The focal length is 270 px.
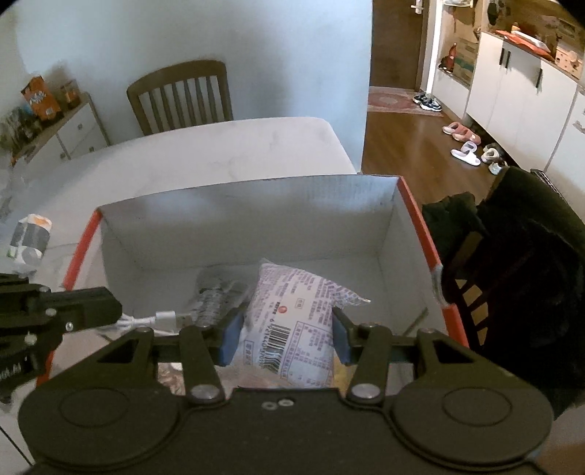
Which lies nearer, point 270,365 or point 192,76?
point 270,365

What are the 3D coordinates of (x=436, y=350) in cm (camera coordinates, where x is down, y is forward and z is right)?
(3.3, 7.5, 4.9)

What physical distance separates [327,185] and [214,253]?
0.444 feet

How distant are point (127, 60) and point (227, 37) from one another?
0.456 metres

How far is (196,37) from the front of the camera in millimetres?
800

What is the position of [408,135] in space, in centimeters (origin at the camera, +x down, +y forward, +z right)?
(-88.5, 183.0, 94.9)

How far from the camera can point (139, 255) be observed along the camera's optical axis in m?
0.271

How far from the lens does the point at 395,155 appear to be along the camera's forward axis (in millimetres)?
1671

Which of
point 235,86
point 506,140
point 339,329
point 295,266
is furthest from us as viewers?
point 506,140

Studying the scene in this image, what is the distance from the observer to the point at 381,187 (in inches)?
8.26

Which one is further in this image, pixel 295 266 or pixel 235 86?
pixel 235 86

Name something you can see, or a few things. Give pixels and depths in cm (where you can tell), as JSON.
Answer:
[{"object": "purple-and-white snack packet", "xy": [292, 292], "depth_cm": 14.2}, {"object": "orange box", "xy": [420, 226], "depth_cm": 17.1}, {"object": "white bag", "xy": [29, 237]}, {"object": "dark garment", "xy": [512, 255], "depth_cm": 39.9}, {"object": "printed clear packet", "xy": [215, 296]}, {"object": "wooden chair", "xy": [179, 95], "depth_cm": 99.1}]

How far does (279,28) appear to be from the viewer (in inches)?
31.70

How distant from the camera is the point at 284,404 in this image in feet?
0.169

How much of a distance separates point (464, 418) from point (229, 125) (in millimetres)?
559

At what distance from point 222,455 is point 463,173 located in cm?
201.8

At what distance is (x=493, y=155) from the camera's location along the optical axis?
4.974ft

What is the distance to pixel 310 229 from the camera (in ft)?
0.820
